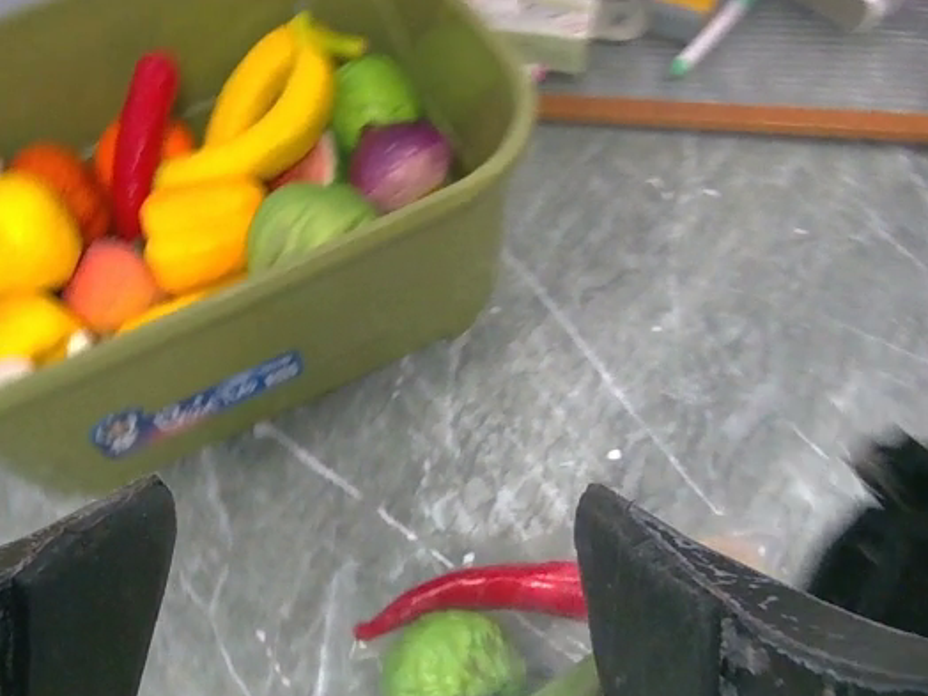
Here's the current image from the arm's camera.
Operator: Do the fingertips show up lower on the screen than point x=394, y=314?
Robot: Yes.
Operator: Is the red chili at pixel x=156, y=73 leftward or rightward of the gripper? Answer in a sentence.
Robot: With the gripper as reference, the red chili at pixel x=156, y=73 sits to the left.
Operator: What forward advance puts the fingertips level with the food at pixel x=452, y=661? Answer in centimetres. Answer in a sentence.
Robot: Projected onto the approach axis, the distance from the fingertips to the food at pixel x=452, y=661 comes to 5.3 cm.
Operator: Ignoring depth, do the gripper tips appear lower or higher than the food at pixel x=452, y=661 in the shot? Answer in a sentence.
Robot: In the shot, the gripper tips appear higher than the food at pixel x=452, y=661.
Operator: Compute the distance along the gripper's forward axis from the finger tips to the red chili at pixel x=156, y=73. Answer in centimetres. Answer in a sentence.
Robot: The approach depth from the fingertips to the red chili at pixel x=156, y=73 is about 39.6 cm.
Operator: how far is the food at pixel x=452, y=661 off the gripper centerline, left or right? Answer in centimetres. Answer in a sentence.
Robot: The TCP must translate sideways to align with the food at pixel x=452, y=661, by 2.9 cm right.
